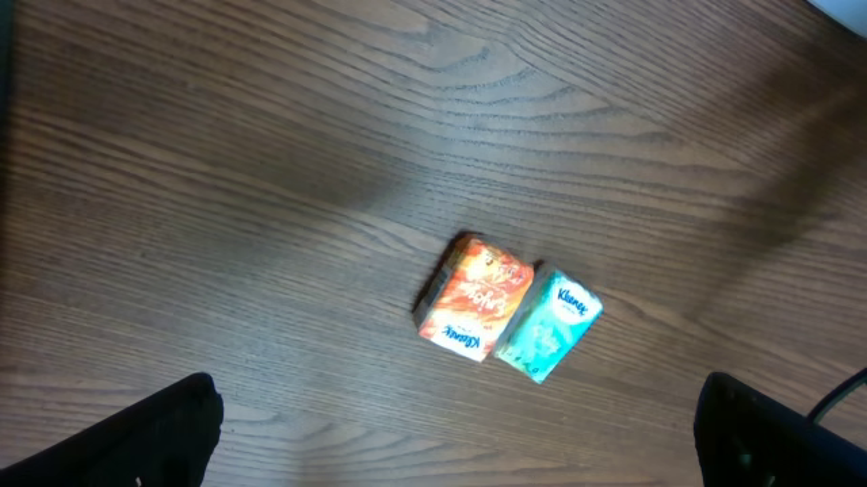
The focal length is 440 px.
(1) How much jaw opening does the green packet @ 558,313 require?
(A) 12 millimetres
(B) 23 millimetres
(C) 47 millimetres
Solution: (C) 47 millimetres
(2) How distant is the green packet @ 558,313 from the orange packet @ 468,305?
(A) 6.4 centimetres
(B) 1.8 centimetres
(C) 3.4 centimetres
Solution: (A) 6.4 centimetres
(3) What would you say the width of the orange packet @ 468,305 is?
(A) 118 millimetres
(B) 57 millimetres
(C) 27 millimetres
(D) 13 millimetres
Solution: (B) 57 millimetres
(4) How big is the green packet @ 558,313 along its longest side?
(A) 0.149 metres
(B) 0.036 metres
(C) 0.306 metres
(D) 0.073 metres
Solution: (D) 0.073 metres
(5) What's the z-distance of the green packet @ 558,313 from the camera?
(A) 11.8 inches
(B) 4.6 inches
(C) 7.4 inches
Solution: (A) 11.8 inches
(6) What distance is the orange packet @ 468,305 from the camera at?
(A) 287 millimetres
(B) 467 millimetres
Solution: (A) 287 millimetres
